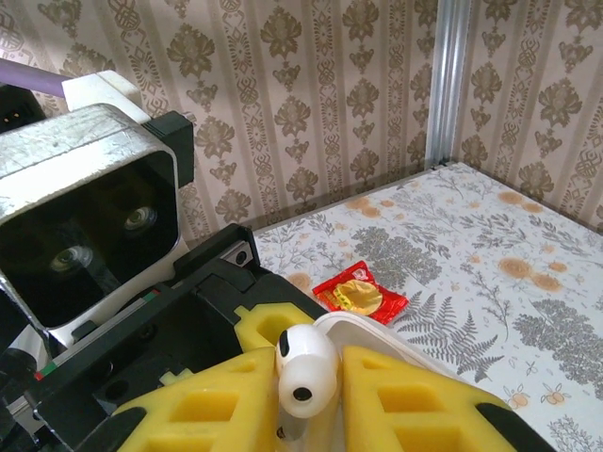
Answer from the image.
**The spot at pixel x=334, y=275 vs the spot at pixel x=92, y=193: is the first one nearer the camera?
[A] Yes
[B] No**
B

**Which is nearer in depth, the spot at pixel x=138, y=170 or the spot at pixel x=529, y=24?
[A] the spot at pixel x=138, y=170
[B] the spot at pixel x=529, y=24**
A

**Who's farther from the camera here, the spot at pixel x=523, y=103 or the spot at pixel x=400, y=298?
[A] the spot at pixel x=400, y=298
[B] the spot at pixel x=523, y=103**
B

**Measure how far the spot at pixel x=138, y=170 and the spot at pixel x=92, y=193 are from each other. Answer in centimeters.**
1.1 cm.

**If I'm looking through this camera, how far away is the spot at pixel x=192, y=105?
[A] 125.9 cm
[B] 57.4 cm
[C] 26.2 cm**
B

